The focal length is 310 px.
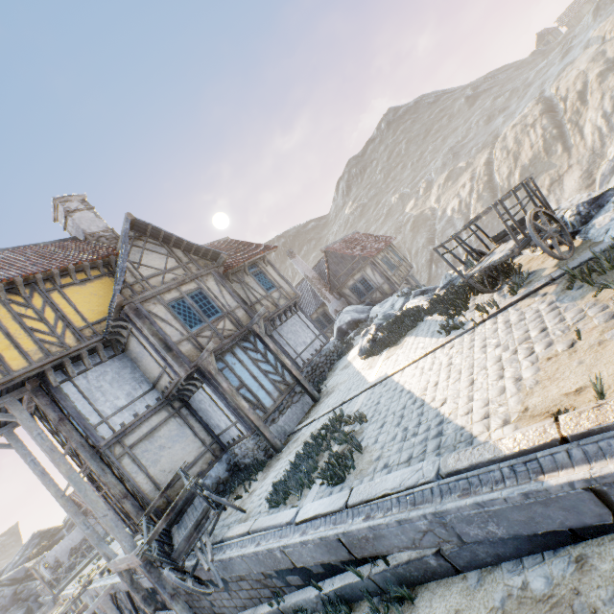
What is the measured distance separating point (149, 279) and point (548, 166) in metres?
46.7

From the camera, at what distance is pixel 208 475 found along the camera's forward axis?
1070 centimetres

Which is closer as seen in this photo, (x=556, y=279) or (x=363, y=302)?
(x=556, y=279)

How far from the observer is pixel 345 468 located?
5.63 meters

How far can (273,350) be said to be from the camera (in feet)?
39.8

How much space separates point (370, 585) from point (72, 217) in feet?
57.3

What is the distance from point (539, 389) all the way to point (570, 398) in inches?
17.9

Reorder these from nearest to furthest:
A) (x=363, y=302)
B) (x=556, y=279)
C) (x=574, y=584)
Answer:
(x=574, y=584) → (x=556, y=279) → (x=363, y=302)

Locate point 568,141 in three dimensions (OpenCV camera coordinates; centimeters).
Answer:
(3100, -1963, 3641)

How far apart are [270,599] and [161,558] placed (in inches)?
101

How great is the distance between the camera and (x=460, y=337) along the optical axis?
6.91m

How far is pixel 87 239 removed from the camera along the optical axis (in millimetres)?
14297

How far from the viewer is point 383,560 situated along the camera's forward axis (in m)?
4.15

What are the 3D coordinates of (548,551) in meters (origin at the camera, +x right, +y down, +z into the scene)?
(2.28, 2.31, 2.91)

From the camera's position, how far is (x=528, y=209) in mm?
37219

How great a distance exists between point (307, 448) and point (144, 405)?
22.2ft

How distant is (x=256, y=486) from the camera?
29.3 feet

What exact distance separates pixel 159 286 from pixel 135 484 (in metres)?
6.49

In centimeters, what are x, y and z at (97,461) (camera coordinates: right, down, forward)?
(-641, 474, 939)

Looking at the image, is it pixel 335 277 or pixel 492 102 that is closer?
pixel 335 277

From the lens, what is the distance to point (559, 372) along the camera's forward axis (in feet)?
12.3

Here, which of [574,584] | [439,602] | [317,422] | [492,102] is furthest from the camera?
[492,102]

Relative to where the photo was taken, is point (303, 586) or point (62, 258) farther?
point (62, 258)
